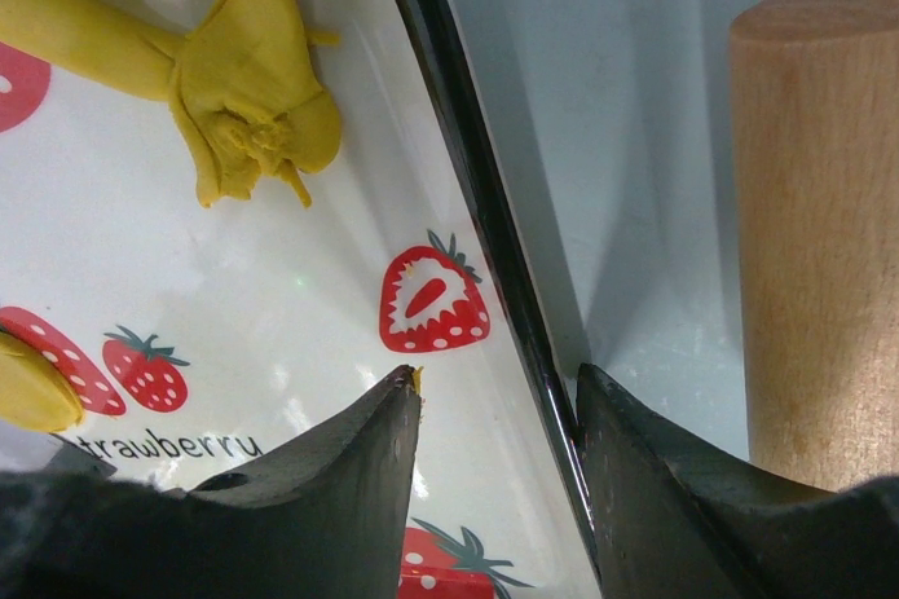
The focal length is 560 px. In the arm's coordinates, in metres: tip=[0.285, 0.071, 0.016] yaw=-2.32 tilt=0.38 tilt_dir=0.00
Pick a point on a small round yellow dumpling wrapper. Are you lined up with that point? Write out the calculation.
Small round yellow dumpling wrapper: pixel (10, 378)
Where the gripper would land: (496, 377)
Error right in the image: about -0.181 m
Error up in the image: about -0.034 m
Image right, in the arm's axes = (cos(yaw), sin(yaw)) = (cos(-2.32), sin(-2.32)) = (-0.681, -0.732)
Image up, in the arm's axes = (-sin(yaw), cos(yaw)) = (0.732, -0.681)
Move = error right * image right + error up * image up = -0.181 * (-0.681, -0.732) + (-0.034) * (0.732, -0.681) = (0.098, 0.156) m
Goal = tip + move = (0.285, 0.071) + (0.098, 0.156) = (0.383, 0.227) m
Distance to move = sqrt(0.098^2 + 0.156^2) = 0.184 m
Lined up (within 0.02 m)? 0.184 >= 0.02, so no
